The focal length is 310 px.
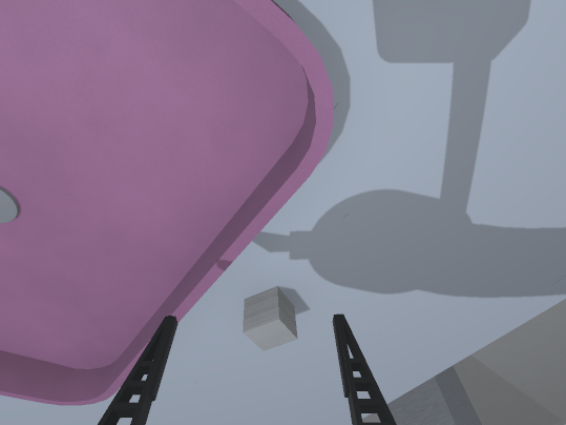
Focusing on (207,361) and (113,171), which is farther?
(207,361)

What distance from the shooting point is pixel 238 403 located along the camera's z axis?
327 millimetres

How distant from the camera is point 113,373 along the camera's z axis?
24.2cm

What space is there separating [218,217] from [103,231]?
0.220 feet

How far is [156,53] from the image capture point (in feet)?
0.423

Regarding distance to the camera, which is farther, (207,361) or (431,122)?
(207,361)

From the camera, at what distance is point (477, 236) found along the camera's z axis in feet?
0.666

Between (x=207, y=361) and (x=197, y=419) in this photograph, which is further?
(x=197, y=419)

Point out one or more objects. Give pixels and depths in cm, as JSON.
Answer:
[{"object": "tray", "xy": [113, 160], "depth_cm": 15.5}, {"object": "block", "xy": [269, 319], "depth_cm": 20.2}]

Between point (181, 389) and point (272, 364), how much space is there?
97mm

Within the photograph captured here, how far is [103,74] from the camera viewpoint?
13.2 cm

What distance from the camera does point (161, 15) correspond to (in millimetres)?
122

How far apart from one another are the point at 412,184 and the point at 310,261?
0.261ft

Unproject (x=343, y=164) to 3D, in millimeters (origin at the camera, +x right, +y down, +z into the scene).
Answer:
(32, -25, 167)

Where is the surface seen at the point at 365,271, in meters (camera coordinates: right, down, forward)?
(0.058, 0.042, 0.217)

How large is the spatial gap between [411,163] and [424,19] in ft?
0.218

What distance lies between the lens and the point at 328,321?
24.9 cm

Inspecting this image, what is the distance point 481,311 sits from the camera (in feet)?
0.833
